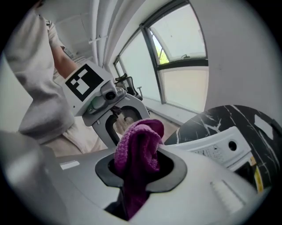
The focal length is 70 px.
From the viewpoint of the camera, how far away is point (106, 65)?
2.730 m

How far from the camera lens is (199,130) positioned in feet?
0.630

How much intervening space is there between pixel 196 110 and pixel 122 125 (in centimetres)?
161.6

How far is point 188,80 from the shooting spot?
84.8 centimetres

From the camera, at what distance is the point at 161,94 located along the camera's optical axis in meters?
1.417

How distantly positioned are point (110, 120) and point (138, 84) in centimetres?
228.5

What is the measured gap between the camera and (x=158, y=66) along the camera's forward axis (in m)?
1.084

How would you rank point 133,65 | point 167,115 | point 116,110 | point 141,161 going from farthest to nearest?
point 133,65 → point 167,115 → point 116,110 → point 141,161

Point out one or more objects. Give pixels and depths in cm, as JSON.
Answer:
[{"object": "purple cloth", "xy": [137, 153], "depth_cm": 6.4}]

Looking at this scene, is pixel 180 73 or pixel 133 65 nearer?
pixel 180 73

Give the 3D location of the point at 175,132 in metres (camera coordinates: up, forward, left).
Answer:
(-0.081, 0.232, -0.130)

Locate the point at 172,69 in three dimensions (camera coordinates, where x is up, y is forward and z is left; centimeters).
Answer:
(70.3, 94.0, -52.1)

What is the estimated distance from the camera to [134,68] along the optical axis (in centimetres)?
183.6

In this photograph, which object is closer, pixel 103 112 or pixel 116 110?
pixel 103 112

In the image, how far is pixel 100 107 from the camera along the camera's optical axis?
0.108 meters

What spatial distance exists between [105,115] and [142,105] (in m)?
0.076

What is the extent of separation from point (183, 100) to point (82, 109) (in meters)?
1.399

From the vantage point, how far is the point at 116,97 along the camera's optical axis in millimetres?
119
